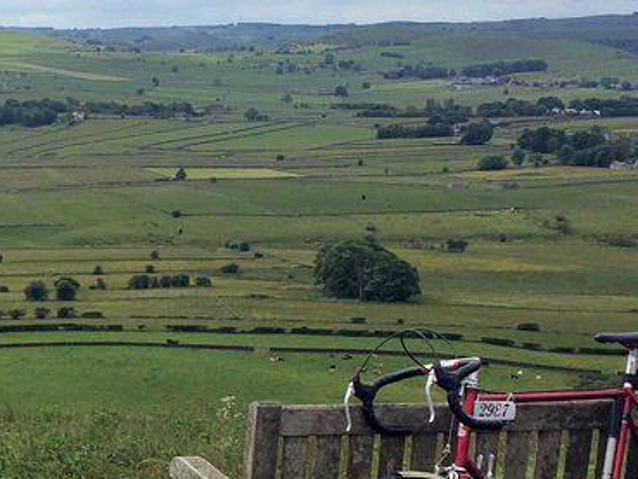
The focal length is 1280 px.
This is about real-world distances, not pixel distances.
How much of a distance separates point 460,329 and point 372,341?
4.30 metres

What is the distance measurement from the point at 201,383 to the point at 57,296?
79.3ft

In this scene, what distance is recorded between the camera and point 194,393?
140ft

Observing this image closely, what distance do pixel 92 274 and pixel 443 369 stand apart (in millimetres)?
69467

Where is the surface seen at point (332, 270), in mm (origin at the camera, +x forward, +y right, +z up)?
(69565, 680, -1701)

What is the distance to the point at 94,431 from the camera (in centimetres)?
1545

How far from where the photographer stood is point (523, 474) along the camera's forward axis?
648cm

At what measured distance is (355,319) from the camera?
60.2 meters

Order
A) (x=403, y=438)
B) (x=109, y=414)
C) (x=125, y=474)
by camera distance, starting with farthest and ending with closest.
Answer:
(x=109, y=414) > (x=125, y=474) > (x=403, y=438)

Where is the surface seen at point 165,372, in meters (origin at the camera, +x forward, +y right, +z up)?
(46.34, -5.58, -4.84)

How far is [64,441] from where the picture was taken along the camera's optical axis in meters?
14.5

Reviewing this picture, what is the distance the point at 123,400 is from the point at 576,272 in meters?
39.6

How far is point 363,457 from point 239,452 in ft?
25.3

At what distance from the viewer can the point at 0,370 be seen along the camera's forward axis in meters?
46.8

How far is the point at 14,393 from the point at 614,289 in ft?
123

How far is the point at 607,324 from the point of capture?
58.7 m

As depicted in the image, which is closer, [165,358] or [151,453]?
[151,453]

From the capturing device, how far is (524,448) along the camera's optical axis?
21.3 ft

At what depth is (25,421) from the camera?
18.5 metres

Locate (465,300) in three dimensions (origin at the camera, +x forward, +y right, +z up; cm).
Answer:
(6699, 735, -315)

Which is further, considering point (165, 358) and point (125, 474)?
point (165, 358)

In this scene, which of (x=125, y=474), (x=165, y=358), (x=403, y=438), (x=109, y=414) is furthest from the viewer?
(x=165, y=358)
